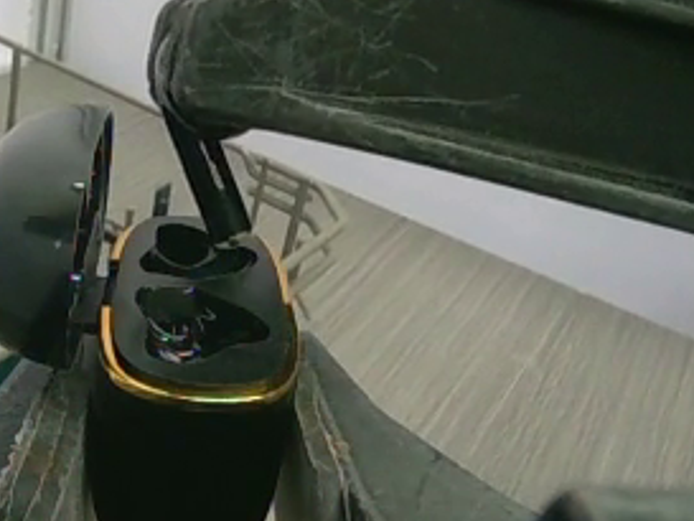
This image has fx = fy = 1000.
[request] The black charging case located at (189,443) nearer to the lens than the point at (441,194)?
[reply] Yes
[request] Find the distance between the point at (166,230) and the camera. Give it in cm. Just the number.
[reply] 13.0
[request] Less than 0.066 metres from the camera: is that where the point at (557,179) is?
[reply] No
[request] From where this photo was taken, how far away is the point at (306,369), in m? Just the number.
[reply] 0.122
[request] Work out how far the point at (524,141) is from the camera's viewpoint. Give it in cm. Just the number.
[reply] 12.4
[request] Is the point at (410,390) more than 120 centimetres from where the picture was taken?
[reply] No
